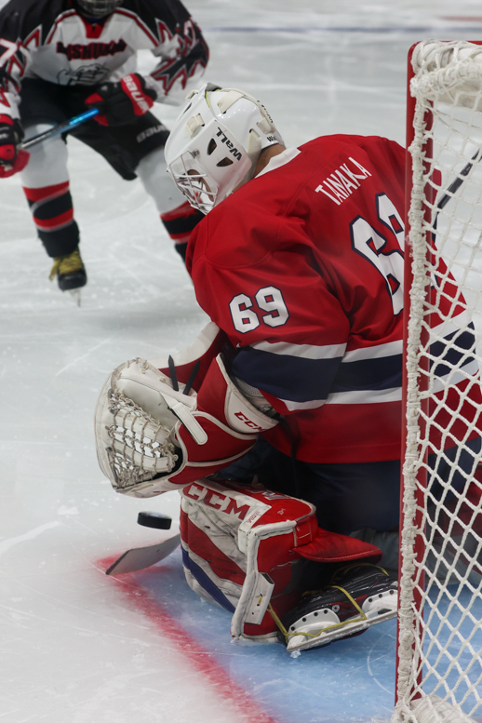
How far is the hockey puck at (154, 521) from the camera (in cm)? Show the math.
Opposite edges: (137, 517), (171, 523)
True span ≈ 8.1 cm
Span in the image = √((171 − 137)² + (523 − 517)²) = 35 px
Focal length ≈ 4150 px
Depth = focal length × true span ÷ span in the image = 4150 × 8.1 ÷ 35 = 960.4 cm
